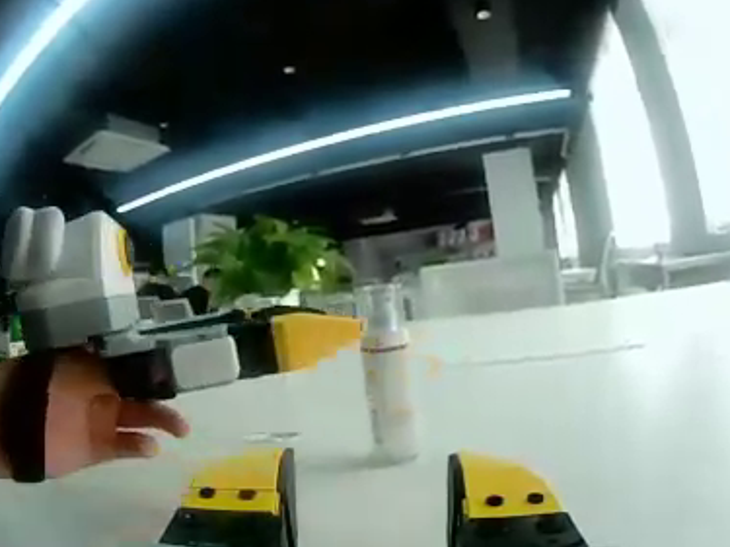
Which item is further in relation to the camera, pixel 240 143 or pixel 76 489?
pixel 240 143

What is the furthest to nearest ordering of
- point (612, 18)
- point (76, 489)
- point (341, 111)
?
point (341, 111) > point (612, 18) > point (76, 489)

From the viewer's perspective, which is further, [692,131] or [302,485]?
[692,131]

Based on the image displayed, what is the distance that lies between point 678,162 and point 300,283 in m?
2.222

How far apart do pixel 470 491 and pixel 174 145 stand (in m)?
4.584

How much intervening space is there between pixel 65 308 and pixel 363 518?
0.185 meters

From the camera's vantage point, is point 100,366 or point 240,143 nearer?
point 100,366

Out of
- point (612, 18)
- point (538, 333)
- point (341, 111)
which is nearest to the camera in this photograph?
point (538, 333)

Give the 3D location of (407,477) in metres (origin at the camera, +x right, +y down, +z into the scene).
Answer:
(0.026, 0.130, 0.239)

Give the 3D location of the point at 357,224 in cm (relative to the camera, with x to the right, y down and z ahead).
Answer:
(-10.2, -63.7, 540.8)

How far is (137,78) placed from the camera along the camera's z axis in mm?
2765

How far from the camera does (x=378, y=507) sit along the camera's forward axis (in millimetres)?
205

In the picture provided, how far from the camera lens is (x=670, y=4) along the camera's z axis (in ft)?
4.483

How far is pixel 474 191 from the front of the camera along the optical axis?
5.389 m

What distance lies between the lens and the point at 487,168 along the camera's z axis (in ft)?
17.226

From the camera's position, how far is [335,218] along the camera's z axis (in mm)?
5440

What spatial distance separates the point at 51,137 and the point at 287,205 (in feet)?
10.503

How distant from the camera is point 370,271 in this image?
210.96 inches

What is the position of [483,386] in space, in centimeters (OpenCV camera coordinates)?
(13.0, 12.6, 43.2)

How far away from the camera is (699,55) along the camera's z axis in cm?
126.8

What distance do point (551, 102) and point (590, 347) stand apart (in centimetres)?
431.4

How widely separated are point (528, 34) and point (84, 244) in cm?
358.6

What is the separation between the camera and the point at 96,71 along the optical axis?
248.6 centimetres
